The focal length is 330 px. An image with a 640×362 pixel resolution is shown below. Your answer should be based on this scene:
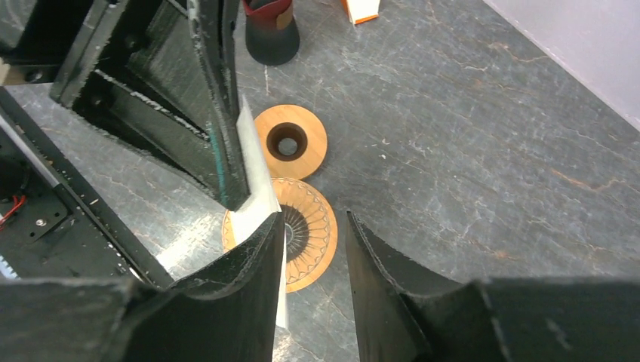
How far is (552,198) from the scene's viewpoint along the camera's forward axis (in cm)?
51.5

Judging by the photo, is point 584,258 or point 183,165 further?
point 584,258

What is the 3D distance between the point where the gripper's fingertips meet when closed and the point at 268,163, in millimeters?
339

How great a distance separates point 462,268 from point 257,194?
0.43 metres

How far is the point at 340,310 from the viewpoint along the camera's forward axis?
46.3 centimetres

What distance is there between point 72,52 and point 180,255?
1.308ft

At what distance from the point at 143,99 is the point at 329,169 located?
0.38m

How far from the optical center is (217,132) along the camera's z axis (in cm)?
14.3

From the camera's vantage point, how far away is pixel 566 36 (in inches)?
21.04

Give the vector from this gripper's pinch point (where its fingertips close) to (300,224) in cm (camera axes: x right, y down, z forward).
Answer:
(-1.8, 2.8, 19.7)

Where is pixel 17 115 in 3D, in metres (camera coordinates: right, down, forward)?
(-0.468, -0.103, 0.501)

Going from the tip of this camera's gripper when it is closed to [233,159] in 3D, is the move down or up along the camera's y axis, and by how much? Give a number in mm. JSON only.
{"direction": "up", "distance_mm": 28}

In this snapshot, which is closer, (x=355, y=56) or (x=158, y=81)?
(x=158, y=81)

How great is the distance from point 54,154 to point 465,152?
2.105 feet

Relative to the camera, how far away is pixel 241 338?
0.06 metres

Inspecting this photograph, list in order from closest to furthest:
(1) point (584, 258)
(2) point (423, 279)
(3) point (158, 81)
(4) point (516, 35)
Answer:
1. (2) point (423, 279)
2. (3) point (158, 81)
3. (1) point (584, 258)
4. (4) point (516, 35)

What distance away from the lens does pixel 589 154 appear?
0.53 metres

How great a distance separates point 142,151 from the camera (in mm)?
141

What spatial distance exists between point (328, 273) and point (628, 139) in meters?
0.55

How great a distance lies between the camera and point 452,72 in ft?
1.81

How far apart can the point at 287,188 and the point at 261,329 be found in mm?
265

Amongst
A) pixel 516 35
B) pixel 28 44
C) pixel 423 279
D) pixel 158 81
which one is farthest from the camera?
pixel 516 35

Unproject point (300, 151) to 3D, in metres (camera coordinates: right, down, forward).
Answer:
(-0.028, -0.045, 0.491)

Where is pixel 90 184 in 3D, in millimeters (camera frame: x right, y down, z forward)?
(-341, 4, 483)

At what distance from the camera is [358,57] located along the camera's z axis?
0.55 metres

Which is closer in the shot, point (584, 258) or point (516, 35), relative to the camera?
point (584, 258)

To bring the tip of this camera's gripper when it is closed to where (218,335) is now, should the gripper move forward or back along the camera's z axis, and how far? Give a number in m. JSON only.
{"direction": "back", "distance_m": 0.095}
